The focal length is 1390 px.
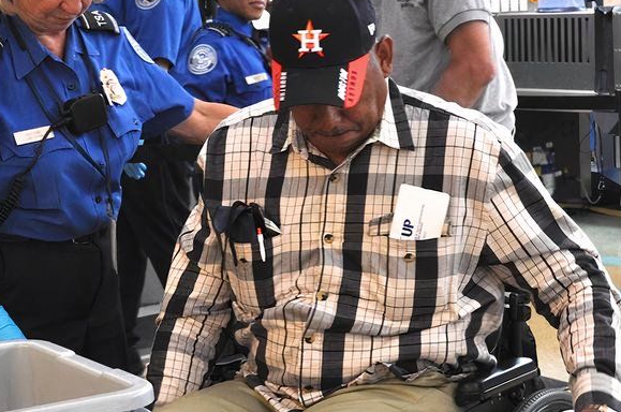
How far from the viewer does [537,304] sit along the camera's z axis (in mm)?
2239

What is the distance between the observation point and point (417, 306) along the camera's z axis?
7.34 feet

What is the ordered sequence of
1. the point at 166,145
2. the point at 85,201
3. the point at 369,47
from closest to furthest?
the point at 369,47, the point at 85,201, the point at 166,145

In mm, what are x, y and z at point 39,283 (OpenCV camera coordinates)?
(-496, 143, 2567)

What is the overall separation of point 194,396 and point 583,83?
429cm

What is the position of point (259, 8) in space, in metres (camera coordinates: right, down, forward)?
(-0.18, -0.68, 4.82)

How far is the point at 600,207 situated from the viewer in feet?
23.6

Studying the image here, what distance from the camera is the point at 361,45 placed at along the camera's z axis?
7.11 ft

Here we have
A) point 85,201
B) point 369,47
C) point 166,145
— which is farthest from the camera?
point 166,145

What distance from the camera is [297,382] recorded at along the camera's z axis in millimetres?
2285

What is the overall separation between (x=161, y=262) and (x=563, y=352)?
294 cm

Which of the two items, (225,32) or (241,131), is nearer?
(241,131)

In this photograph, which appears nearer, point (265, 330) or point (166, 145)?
point (265, 330)

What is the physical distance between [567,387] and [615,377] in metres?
0.25

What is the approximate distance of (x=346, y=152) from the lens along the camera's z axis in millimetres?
2291

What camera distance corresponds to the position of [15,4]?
2.45 meters

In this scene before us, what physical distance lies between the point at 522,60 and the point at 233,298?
4394 millimetres

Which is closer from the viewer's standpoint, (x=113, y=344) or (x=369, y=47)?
(x=369, y=47)

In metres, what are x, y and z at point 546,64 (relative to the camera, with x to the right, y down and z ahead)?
(1.10, -0.66, 6.44)

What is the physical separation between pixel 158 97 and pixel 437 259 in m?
0.87

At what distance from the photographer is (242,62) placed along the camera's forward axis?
4.76m

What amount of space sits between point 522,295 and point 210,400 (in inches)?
21.9

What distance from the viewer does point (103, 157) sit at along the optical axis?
2.61m
